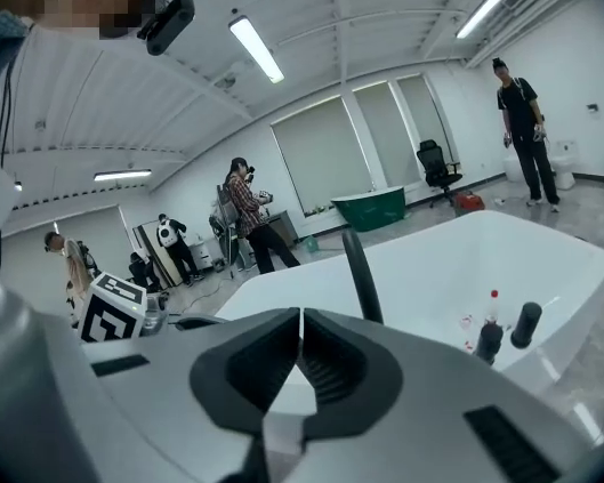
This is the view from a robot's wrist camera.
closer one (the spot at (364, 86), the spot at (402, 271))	the spot at (402, 271)
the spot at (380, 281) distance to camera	0.8 m
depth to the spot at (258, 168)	3.3 m
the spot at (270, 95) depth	2.5 m
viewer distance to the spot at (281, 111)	2.8 m
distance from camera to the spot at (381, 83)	2.4 m
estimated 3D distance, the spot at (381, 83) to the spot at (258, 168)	3.1 m
